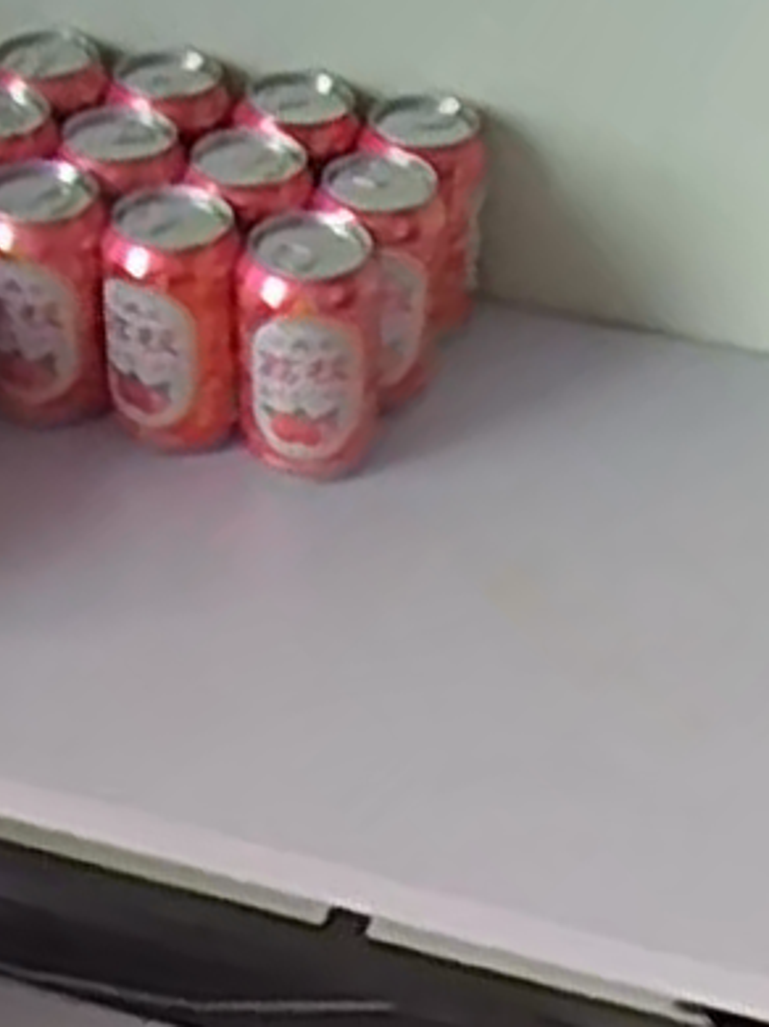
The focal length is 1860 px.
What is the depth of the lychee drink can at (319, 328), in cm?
87.2
